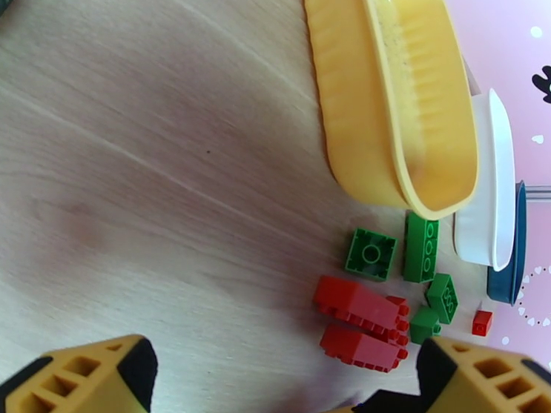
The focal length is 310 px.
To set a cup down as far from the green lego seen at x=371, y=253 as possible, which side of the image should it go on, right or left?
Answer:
Left
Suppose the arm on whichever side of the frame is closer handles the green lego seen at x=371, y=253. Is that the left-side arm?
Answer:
No
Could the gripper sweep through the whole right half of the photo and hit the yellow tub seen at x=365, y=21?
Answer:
Yes
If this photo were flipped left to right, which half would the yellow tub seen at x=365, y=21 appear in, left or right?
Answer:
Left
